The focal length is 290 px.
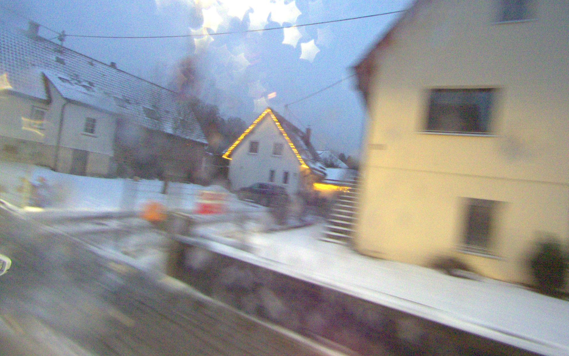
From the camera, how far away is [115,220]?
285 inches

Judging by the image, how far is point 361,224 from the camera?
8044 mm

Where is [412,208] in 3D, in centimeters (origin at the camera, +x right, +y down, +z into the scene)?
(328, 56, 757)

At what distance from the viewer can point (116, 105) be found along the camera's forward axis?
973 inches

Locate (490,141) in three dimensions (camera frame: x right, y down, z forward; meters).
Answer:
(4.95, -1.03, 7.08)

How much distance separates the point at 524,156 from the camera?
22.3ft

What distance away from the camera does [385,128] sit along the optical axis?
7.99 metres

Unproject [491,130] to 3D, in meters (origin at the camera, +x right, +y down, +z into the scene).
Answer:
(5.04, -1.30, 7.17)

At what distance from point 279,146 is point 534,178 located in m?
23.5

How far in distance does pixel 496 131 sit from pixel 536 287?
3.49 meters

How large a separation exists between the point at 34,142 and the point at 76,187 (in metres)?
11.8

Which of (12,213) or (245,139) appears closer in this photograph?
(12,213)

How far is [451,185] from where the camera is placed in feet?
23.9

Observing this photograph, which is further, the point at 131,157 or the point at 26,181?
the point at 131,157

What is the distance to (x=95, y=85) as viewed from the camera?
2452 cm

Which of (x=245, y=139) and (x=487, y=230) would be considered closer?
(x=487, y=230)

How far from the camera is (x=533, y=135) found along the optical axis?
266 inches

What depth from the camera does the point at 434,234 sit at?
736 centimetres

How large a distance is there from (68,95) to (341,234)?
20361 millimetres

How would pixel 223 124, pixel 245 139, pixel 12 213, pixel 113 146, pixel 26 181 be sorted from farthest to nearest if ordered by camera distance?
pixel 245 139 > pixel 113 146 > pixel 223 124 > pixel 26 181 > pixel 12 213

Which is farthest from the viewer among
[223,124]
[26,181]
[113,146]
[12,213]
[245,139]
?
[245,139]

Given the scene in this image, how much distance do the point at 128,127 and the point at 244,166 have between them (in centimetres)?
1097

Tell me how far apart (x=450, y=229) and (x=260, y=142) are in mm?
24064
